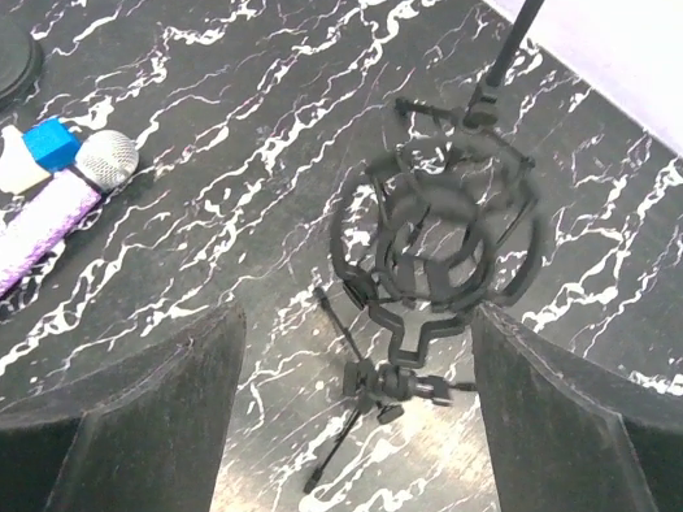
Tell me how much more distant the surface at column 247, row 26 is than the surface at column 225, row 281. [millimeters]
approximately 75 mm
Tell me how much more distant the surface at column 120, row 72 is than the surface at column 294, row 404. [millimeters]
approximately 85 mm
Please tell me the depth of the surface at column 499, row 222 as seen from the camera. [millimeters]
approximately 517 mm
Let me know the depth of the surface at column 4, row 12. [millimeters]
approximately 570 mm
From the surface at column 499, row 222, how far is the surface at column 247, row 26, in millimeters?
approximately 355 mm
